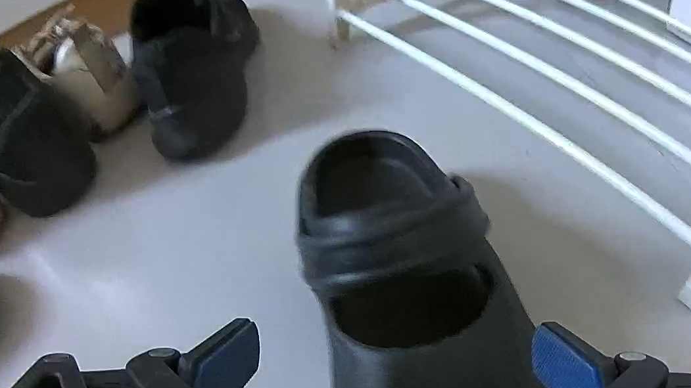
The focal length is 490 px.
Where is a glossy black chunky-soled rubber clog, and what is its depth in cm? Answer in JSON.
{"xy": [428, 323], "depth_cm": 19.6}
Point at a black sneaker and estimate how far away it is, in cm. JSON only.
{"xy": [194, 35], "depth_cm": 34.3}
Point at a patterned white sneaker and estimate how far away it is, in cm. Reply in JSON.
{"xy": [70, 53], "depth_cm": 37.0}
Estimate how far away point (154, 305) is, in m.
0.300
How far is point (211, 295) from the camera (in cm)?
30.3
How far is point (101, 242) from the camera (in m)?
0.343
